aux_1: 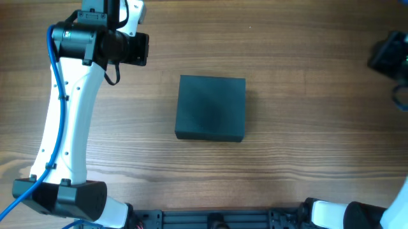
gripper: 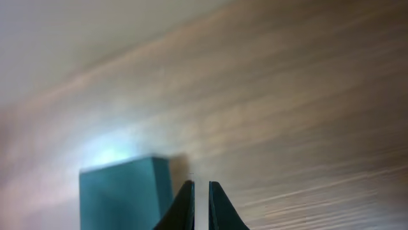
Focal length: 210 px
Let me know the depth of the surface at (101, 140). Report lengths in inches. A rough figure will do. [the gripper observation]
About 23 inches.
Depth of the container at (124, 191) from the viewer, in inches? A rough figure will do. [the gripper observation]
About 18 inches.
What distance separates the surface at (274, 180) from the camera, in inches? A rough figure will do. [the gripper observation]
About 17 inches.
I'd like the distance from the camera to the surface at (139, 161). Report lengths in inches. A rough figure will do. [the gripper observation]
About 18 inches.
